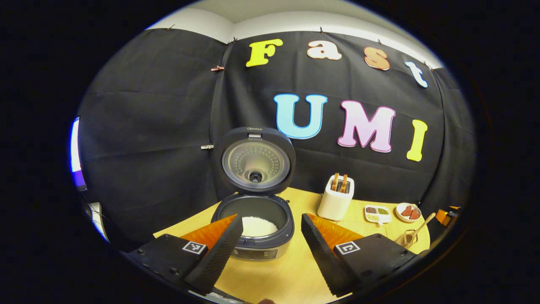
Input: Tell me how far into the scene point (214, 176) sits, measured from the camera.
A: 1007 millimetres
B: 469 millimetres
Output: A
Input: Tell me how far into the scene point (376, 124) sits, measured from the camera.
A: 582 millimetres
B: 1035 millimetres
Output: A
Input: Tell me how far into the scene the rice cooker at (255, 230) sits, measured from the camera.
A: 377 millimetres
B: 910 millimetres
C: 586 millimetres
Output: A
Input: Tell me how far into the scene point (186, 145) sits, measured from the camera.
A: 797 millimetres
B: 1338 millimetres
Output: A
